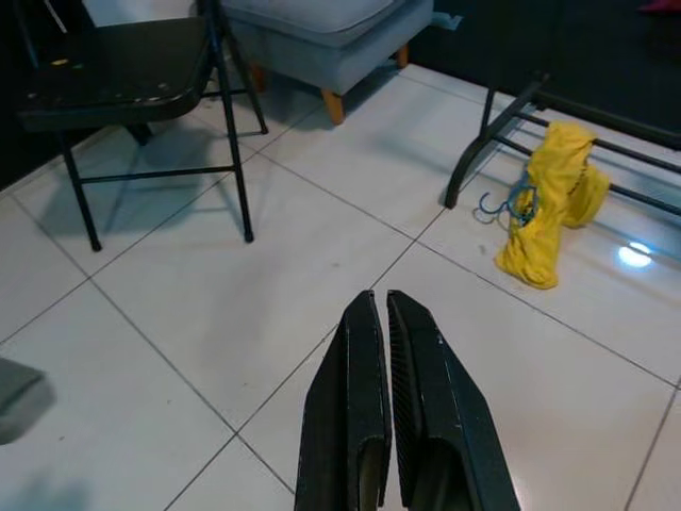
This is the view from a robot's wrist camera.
Find the depth of the point at (x=533, y=441). (Unit: meters)
Answer: about 0.738 meters
Tell me which of the point at (x=35, y=241) and the point at (x=413, y=405) is more distant from the lens.
Answer: the point at (x=35, y=241)
What's the z-distance of the point at (x=235, y=268) from the camera, in meters?
Answer: about 0.993 meters
What's the distance to the point at (x=26, y=101) from the camera position, in meters?
Answer: about 0.806 meters
